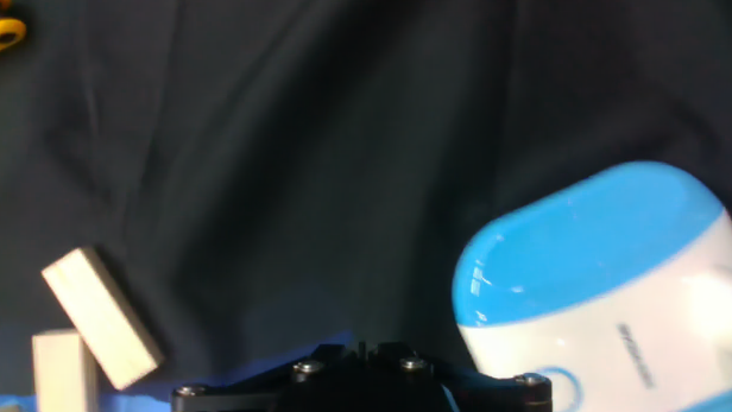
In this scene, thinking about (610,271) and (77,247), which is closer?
(610,271)

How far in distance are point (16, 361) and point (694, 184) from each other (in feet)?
1.23

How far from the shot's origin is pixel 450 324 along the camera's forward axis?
292 millimetres

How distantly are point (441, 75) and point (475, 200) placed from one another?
71mm

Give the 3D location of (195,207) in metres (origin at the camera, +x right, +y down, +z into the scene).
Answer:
(-0.092, 0.001, 0.292)

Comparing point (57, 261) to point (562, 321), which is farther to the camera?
point (57, 261)

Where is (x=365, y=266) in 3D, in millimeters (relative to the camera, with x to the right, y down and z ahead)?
(0, 33, 293)

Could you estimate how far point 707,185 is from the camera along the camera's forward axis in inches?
11.45

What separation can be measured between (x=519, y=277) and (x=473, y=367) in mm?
58

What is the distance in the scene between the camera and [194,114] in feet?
0.96

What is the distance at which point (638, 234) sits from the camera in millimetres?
273

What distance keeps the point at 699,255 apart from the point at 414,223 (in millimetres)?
144

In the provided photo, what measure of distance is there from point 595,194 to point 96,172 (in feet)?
0.88

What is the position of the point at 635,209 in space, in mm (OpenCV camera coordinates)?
(139, 2, 276)

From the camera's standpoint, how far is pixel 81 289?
283mm

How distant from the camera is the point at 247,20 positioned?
29.4 centimetres

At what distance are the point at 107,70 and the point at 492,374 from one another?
26.2cm

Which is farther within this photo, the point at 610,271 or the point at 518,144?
the point at 518,144

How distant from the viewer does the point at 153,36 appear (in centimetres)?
29.5

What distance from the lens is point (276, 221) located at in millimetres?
293

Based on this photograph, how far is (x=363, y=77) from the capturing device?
0.29 m
